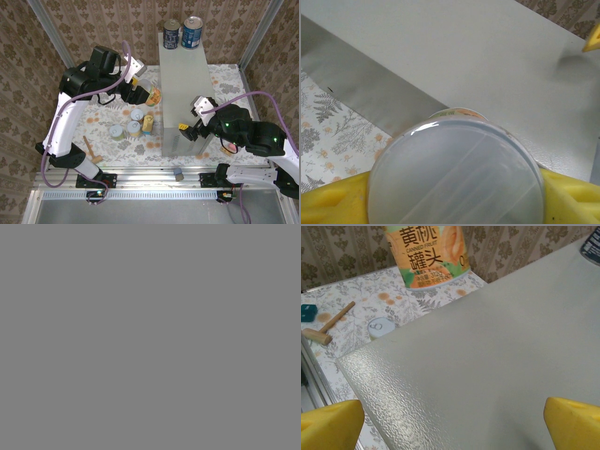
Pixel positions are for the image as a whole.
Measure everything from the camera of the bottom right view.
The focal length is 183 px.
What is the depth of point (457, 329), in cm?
16.9
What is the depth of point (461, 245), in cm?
16.5
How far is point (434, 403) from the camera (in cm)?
12.5
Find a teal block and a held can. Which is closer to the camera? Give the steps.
Teal block: pixel (308, 312), depth ≈ 54.5 cm
Held can: pixel (427, 254), depth ≈ 15.4 cm
Comparison: 15.4 < 54.5
Closer to the camera: held can
